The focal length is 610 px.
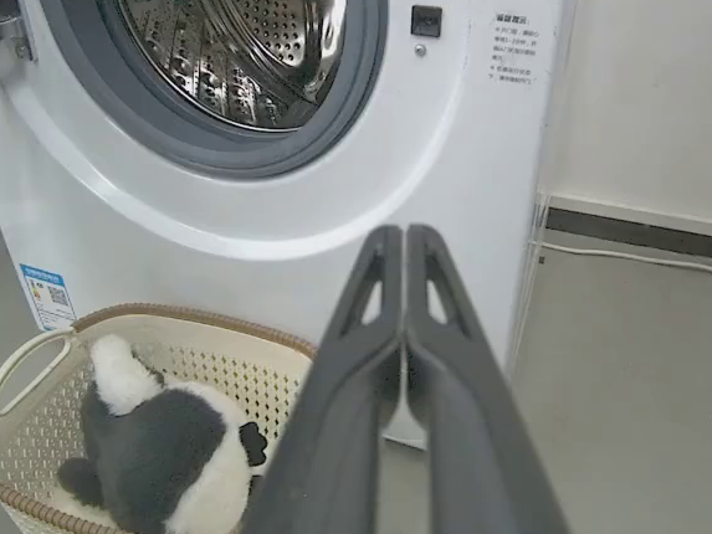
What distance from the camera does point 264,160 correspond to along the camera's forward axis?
0.553 m

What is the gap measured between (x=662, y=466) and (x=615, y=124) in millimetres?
501

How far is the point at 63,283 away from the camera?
29.37 inches

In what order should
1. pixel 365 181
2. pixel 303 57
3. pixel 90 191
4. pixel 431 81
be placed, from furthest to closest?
1. pixel 303 57
2. pixel 90 191
3. pixel 365 181
4. pixel 431 81

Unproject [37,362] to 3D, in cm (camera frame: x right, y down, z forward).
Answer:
(-33.8, 10.0, 67.8)

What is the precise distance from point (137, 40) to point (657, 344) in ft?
2.467

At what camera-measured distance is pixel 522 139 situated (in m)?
0.426

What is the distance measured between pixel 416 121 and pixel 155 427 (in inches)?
14.43

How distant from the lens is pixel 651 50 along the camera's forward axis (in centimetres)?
82.8

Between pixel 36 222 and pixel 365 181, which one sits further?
pixel 36 222

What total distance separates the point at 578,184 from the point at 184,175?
66.4 cm

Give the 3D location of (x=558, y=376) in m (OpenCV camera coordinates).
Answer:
(0.261, 0.141, 0.790)

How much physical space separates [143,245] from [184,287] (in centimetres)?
6.1

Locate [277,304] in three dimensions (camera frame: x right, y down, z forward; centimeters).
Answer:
(-7.8, 3.6, 62.3)

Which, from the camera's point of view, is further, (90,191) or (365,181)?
(90,191)

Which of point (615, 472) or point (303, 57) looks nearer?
point (615, 472)

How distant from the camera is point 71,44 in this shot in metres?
0.562

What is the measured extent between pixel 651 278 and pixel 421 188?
2.062 feet

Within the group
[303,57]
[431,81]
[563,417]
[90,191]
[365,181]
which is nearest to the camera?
[431,81]

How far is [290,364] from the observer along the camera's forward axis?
0.638m

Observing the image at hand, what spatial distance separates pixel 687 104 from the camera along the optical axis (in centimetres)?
85.2

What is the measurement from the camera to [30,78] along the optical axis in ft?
1.997

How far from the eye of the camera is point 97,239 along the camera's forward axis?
0.675 m
